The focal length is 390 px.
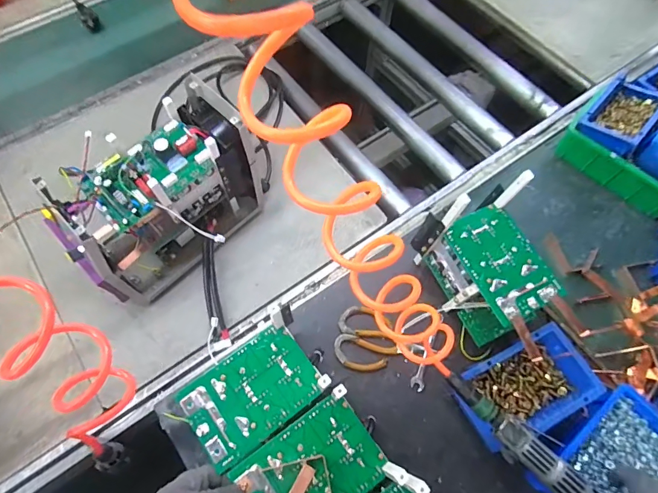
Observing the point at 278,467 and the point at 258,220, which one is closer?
the point at 278,467

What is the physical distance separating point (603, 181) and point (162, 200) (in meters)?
0.792

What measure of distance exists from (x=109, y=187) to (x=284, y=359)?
0.342 metres

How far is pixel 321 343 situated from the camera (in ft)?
2.129

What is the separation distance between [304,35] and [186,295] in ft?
2.316

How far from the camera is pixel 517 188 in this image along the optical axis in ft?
1.879

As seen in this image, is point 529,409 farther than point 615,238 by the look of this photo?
No

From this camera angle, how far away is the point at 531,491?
56.9 cm

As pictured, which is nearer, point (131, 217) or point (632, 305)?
point (131, 217)

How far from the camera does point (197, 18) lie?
20.0 cm

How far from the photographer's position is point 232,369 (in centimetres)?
50.4

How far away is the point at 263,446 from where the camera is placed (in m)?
0.468

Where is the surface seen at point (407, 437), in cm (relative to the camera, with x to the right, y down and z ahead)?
(12.0, 29.6, 60.4)

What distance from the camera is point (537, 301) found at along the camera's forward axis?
56.1 cm

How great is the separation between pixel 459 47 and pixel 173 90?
70.9 centimetres

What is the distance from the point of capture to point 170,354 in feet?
2.111

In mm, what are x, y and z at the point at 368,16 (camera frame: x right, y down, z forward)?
(100, -592, 1028)

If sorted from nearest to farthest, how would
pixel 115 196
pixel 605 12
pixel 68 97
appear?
1. pixel 115 196
2. pixel 68 97
3. pixel 605 12

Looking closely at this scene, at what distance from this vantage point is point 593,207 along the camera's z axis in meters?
0.755

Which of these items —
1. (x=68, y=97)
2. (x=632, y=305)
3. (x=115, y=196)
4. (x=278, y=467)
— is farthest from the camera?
(x=68, y=97)

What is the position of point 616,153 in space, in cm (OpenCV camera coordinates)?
(51.8, -16.8, 73.6)

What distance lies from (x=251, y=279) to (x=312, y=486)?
1.168 feet

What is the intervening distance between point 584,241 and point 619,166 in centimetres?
15.0
